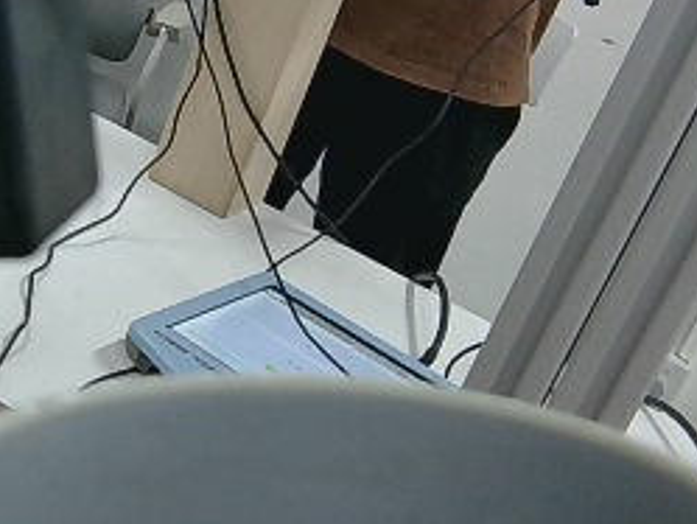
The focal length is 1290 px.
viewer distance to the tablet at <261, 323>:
1.016 meters
